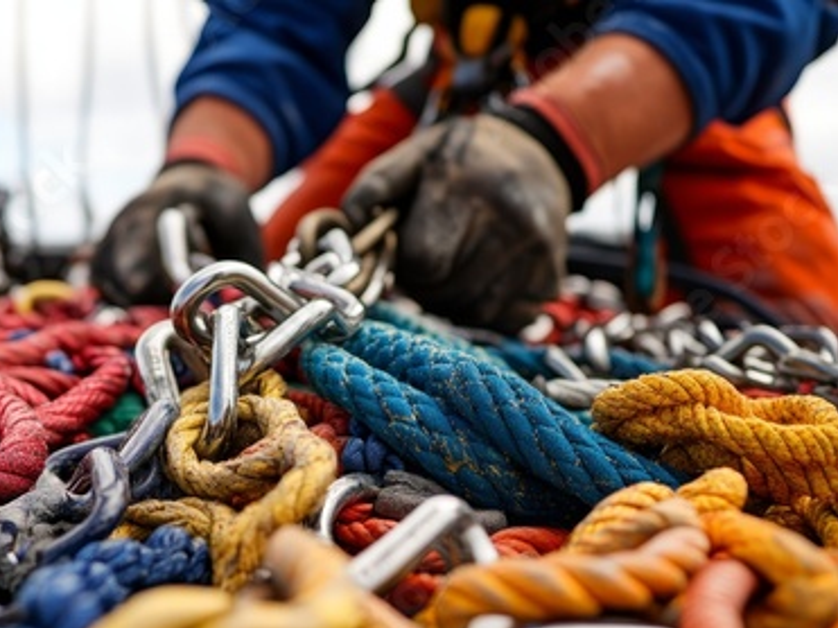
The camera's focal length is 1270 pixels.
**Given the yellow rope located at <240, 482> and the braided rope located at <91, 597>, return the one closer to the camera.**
The braided rope, by the look of it.

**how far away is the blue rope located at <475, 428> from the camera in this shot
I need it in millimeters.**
It's roughly 756 mm from the lens.

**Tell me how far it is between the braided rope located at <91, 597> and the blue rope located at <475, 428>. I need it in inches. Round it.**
Looks like 12 in.

